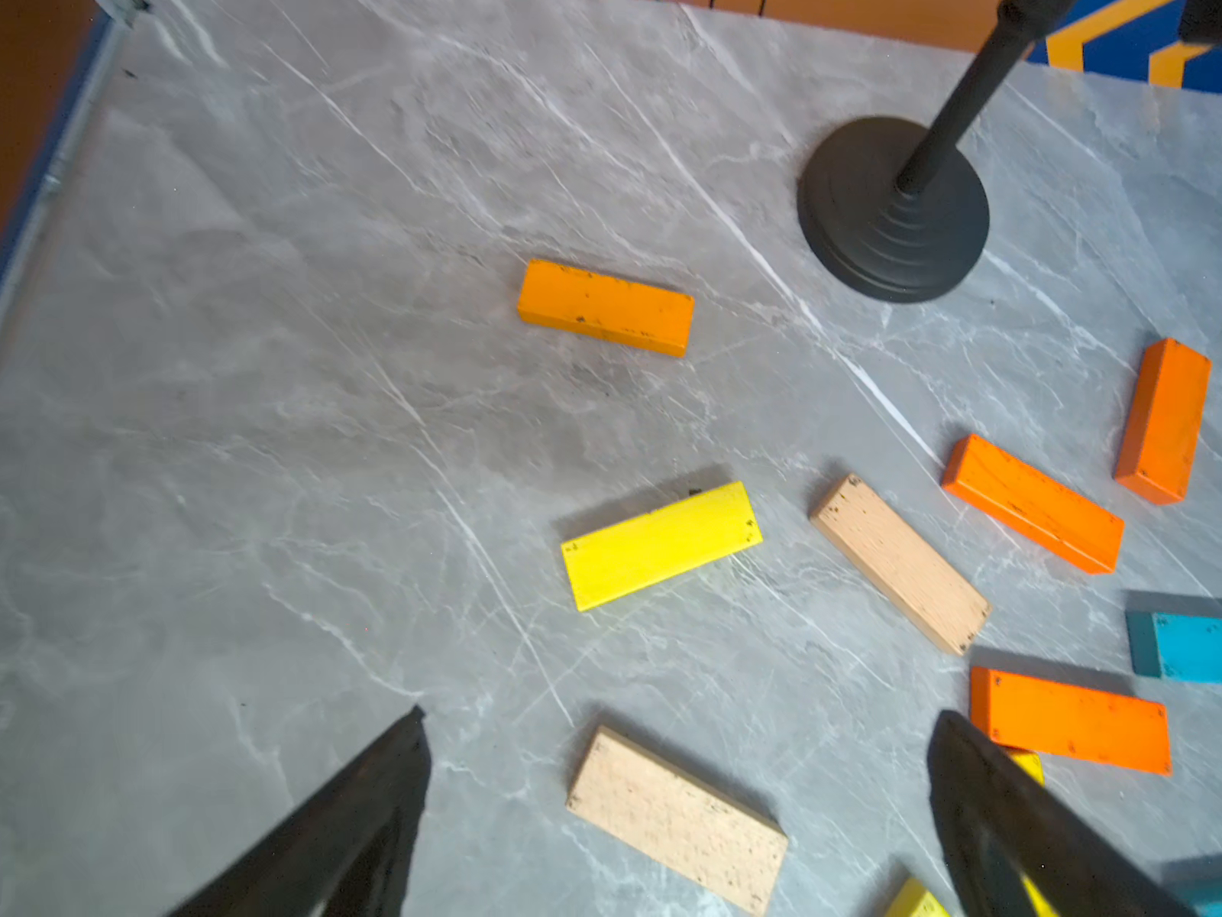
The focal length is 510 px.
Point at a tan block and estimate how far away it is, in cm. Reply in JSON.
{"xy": [677, 818], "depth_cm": 20.7}
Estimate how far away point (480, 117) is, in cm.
30.0
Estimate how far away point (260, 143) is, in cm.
27.9
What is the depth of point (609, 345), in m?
0.272
